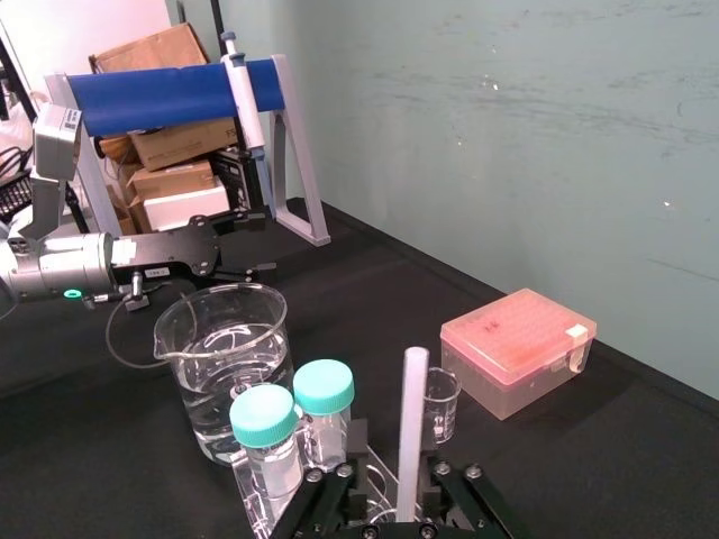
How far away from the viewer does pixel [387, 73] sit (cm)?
102.6
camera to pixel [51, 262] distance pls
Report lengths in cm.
38.5
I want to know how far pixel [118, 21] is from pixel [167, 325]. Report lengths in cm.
253.9
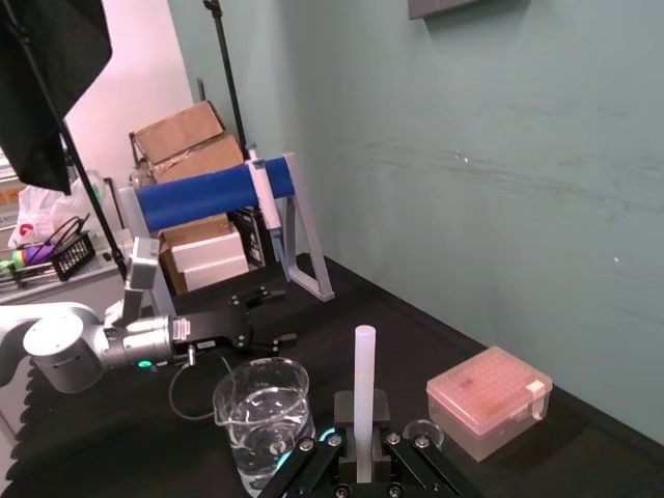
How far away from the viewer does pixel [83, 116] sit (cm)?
229.6
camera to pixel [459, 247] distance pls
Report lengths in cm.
98.9
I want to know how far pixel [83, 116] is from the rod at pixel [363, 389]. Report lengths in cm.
271.8
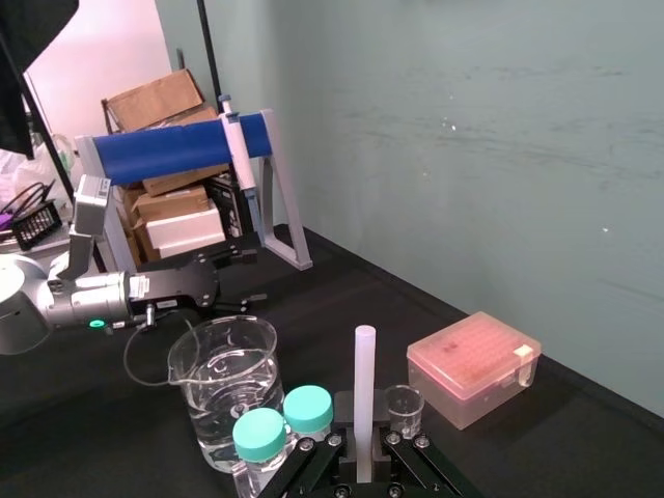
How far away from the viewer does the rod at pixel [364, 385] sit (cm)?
14.9
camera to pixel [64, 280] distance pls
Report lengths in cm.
41.2
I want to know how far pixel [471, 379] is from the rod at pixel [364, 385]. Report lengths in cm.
28.0
